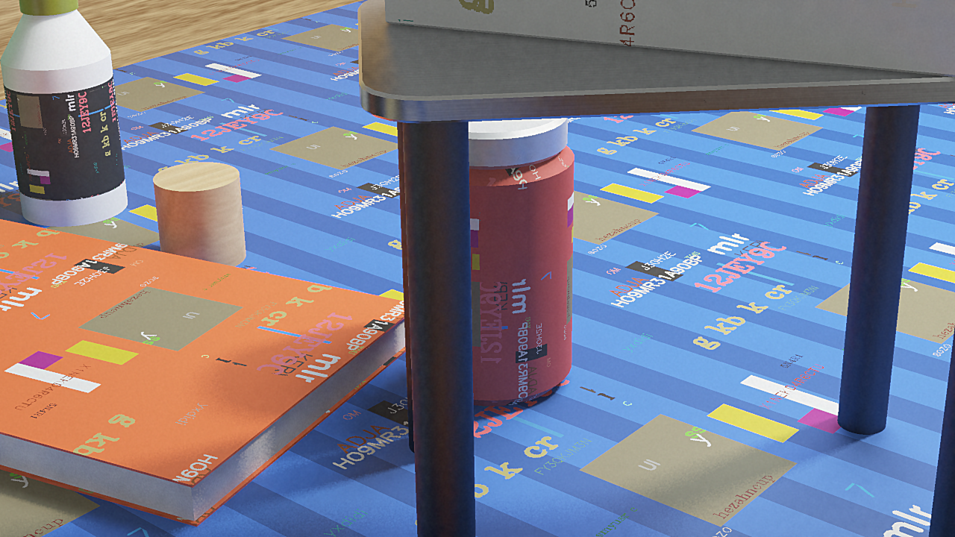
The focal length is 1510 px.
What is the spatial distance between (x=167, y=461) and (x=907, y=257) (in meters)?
0.399

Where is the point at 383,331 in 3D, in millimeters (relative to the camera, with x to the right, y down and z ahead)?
(-41, 27, 653)

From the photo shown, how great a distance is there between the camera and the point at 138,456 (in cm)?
55.9

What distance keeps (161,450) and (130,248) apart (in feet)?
0.665

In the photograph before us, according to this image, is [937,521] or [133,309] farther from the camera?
[133,309]

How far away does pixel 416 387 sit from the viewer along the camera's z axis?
46.7cm

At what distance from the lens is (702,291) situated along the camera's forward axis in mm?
729

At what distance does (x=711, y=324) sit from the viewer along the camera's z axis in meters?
0.695

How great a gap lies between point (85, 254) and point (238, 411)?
0.188 meters

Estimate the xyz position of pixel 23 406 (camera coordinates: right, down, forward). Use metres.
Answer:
(-0.180, 0.054, 0.596)

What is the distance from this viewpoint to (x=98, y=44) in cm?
80.4

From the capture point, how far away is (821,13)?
439 mm

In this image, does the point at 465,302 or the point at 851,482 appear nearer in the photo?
the point at 465,302

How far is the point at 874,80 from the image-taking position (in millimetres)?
431

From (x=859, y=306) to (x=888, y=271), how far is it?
1.9cm

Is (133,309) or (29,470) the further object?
(133,309)

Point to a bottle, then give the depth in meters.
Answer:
(63, 117), 0.795 meters

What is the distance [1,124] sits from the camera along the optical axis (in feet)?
3.234
